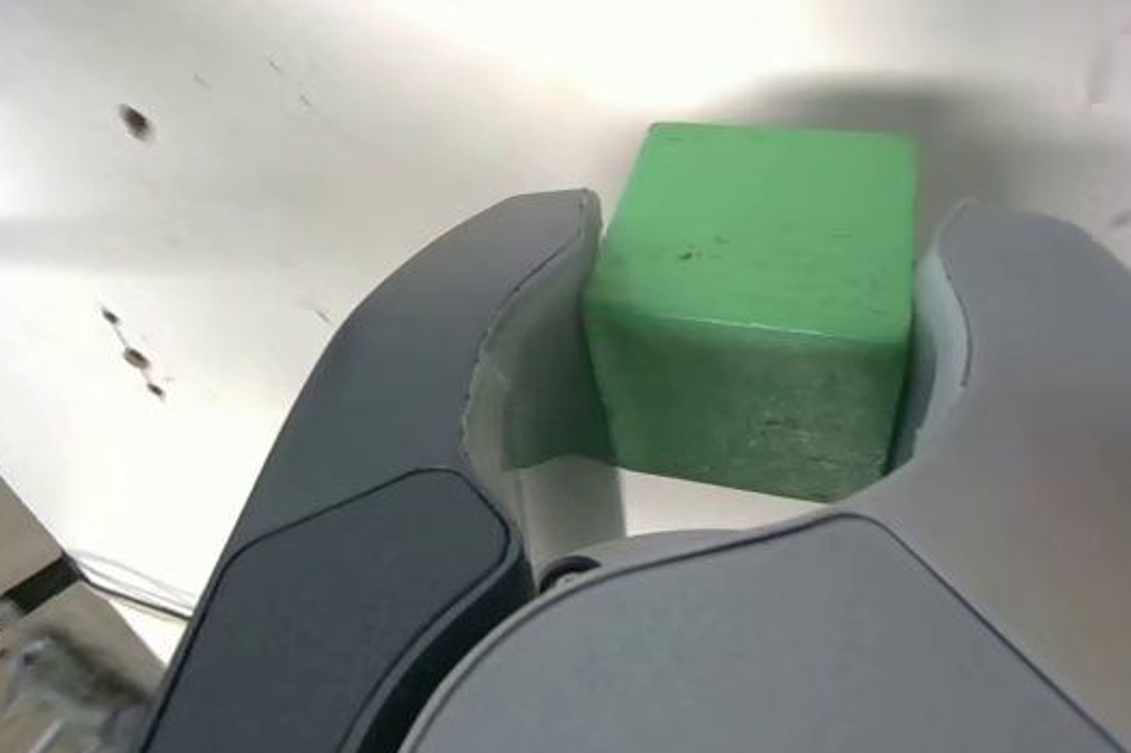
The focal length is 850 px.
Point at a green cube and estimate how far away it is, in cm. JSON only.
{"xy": [750, 285], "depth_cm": 10.1}
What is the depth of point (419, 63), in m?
0.211
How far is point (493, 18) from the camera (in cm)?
19.8
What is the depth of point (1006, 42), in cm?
16.8
